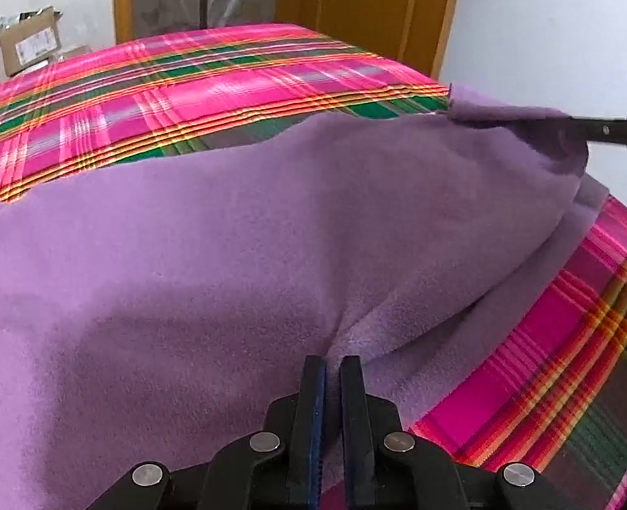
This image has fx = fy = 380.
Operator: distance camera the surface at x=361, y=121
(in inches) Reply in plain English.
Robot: In this image, the depth of the surface at x=361, y=121 is roughly 10.3 inches.
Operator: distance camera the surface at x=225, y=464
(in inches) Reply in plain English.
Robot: In this image, the depth of the surface at x=225, y=464 is roughly 2.7 inches.
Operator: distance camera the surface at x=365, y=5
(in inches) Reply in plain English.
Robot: In this image, the depth of the surface at x=365, y=5 is roughly 44.8 inches.
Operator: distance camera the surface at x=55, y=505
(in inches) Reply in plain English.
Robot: In this image, the depth of the surface at x=55, y=505 is roughly 3.4 inches.
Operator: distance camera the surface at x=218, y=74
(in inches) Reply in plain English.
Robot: In this image, the depth of the surface at x=218, y=74 is roughly 14.8 inches.
